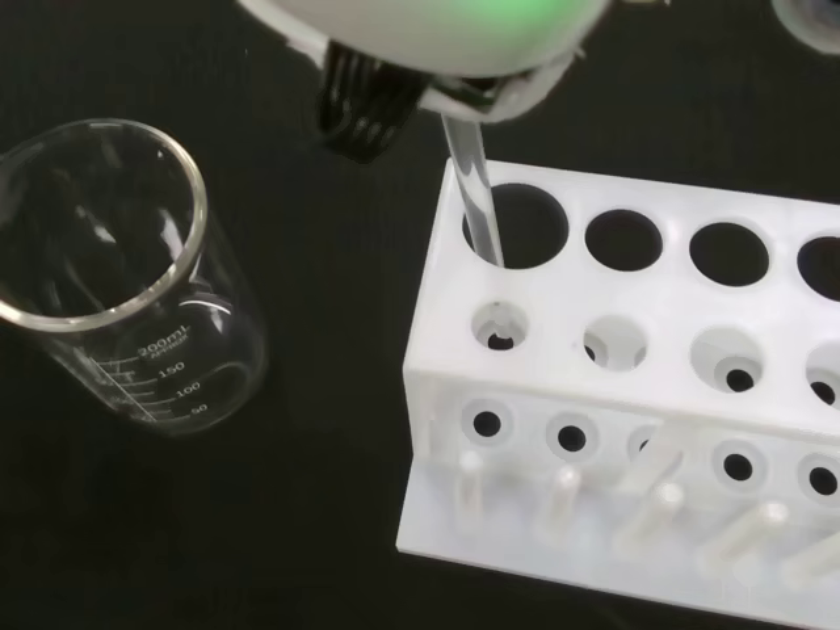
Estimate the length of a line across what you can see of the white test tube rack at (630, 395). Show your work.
Physical size ≈ 13.4 cm
Edges: (609, 590), (661, 183)
Size in the image = sqrt((661 - 609)^2 + (590 - 183)^2) = 410 px
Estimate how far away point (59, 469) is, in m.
0.292
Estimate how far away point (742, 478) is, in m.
0.286
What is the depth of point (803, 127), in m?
0.354
